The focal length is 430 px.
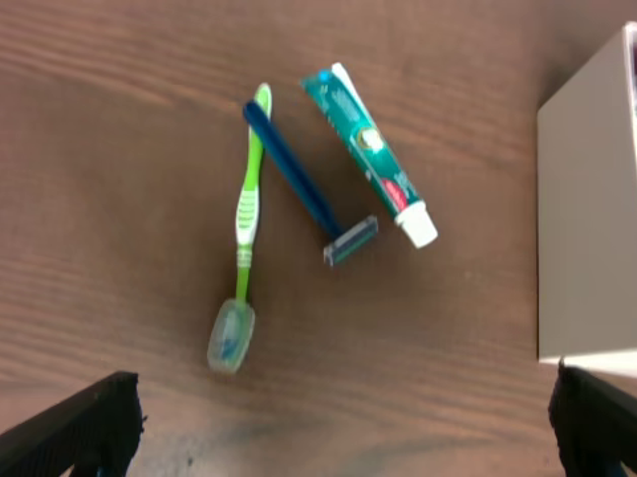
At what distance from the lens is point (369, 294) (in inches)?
10.52

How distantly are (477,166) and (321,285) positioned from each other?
0.144m

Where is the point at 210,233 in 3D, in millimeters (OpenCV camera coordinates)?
(-66, -3, 268)

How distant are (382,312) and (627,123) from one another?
171 mm

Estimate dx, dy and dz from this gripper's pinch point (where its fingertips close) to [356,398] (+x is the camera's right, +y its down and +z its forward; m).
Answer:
(0.019, 0.058, 0.152)

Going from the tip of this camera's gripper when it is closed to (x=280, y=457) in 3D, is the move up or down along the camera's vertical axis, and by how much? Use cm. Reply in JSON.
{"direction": "down", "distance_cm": 8.5}

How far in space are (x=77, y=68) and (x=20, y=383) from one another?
200 millimetres

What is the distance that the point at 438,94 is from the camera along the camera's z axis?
32.2cm

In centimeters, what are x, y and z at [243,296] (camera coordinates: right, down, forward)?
(-4.4, 3.4, 25.5)

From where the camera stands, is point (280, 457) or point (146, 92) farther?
point (146, 92)

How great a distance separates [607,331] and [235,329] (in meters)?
0.192

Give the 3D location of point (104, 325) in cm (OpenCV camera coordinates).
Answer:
(-11.9, 4.8, 24.4)

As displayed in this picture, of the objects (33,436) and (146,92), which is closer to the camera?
(33,436)

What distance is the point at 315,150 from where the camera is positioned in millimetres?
294

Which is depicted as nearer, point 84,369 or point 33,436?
point 33,436

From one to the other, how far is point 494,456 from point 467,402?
3.3 cm

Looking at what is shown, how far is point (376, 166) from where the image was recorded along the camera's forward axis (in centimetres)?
27.7

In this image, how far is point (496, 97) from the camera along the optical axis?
1.075ft

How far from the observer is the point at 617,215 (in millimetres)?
215

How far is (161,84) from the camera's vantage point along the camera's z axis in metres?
0.297

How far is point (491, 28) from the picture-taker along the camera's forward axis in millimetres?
350

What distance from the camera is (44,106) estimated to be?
0.282m

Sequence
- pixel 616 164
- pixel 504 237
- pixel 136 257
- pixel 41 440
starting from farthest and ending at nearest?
pixel 504 237
pixel 136 257
pixel 616 164
pixel 41 440

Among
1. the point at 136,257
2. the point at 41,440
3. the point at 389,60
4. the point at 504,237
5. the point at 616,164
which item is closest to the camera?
the point at 41,440

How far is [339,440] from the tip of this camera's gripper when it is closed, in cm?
16.5

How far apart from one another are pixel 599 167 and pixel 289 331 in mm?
202

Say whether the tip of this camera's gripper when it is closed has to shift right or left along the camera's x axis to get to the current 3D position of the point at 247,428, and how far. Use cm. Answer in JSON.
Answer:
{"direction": "left", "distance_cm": 4.2}
